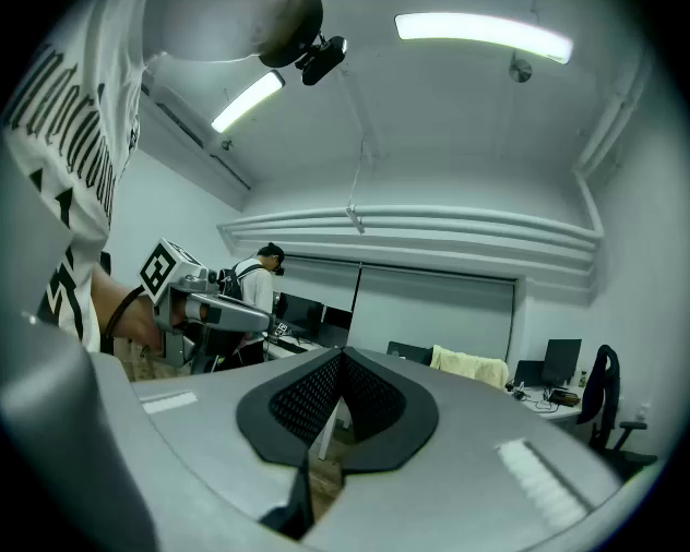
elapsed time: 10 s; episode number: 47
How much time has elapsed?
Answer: 10 s
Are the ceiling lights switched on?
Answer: Yes, they are on.
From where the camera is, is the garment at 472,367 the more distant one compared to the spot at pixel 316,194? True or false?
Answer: false
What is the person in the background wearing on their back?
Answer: The person in the background has a dark backpack on their back.
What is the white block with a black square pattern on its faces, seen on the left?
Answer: It is a cube with printed black-and-white markers.
